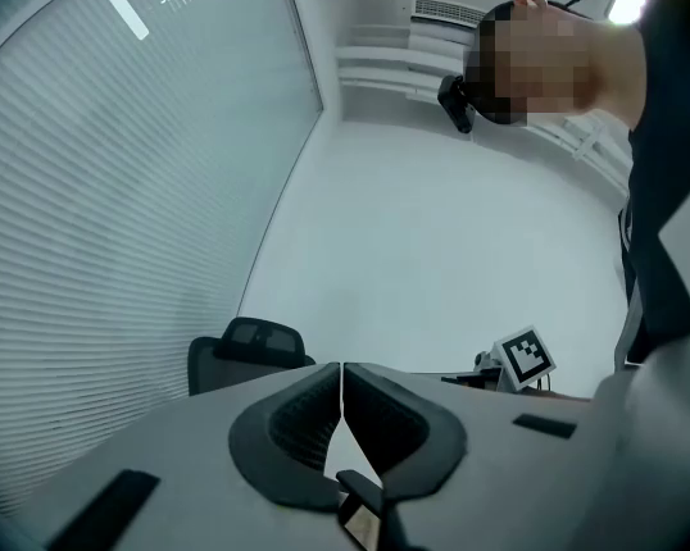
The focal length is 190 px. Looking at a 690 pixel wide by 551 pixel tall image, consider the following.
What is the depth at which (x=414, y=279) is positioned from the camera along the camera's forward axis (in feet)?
3.408

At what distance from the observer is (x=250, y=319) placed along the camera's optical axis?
0.712 m

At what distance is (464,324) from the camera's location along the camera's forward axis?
37.42 inches

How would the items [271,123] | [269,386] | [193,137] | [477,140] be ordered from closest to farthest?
[269,386]
[193,137]
[271,123]
[477,140]

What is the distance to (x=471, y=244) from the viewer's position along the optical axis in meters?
1.049

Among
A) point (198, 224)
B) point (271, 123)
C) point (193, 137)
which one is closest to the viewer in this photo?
point (193, 137)

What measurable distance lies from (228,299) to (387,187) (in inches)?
44.80

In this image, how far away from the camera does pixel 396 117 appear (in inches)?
53.76

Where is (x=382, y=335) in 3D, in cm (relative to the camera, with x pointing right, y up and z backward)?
(19.9, -31.5, -98.9)

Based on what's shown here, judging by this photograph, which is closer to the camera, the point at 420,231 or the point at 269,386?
the point at 269,386

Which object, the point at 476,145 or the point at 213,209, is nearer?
the point at 213,209

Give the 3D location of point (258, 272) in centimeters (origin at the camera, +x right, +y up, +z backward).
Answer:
(-43.0, 1.4, -91.2)

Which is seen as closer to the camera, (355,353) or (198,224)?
(198,224)

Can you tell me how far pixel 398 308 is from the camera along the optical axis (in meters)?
1.013

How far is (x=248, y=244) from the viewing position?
2.685 ft

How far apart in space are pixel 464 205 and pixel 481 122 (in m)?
1.081

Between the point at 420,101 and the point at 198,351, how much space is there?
8.037 ft

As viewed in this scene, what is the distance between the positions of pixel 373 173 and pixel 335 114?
2.073ft

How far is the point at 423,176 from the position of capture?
119.3 centimetres

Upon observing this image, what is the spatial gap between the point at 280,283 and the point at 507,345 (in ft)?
3.573

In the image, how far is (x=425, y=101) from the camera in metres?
1.283

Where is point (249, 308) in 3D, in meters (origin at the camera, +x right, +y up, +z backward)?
(-0.469, -0.164, -0.889)

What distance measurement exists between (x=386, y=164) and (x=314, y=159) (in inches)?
20.01
